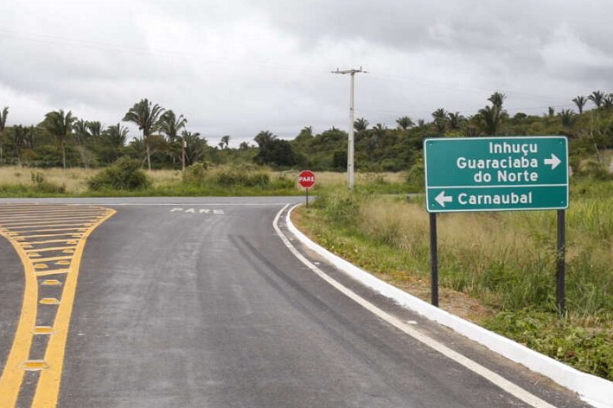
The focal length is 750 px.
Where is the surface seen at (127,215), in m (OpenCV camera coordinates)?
(-6.08, 0.41, 25.08)

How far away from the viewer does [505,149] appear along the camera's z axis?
30.0ft

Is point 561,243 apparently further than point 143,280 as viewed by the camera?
No

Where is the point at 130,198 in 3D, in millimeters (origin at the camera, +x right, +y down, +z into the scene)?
(-9227, -281, 38612)

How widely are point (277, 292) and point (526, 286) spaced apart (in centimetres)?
326

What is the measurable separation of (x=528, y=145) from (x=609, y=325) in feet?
7.24

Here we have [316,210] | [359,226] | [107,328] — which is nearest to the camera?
[107,328]

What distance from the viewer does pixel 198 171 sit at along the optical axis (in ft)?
177

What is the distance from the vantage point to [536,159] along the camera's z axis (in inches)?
357

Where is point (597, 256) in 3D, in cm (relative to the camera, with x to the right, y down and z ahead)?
(454, 82, 1268)

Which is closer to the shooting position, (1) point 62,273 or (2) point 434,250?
(2) point 434,250

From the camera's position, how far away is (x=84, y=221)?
72.3ft

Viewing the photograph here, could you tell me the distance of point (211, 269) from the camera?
1304cm

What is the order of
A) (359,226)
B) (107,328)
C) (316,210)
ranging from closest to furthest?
(107,328) < (359,226) < (316,210)

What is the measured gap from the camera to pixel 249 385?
600cm

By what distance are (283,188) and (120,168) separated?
12.1m

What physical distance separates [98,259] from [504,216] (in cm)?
1306

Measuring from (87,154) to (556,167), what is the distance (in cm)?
7009

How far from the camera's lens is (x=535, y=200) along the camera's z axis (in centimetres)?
902

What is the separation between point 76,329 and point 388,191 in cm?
4098

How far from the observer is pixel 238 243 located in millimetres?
17807

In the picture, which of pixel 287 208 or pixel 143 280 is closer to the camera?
pixel 143 280

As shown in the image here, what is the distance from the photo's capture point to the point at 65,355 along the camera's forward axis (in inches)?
260
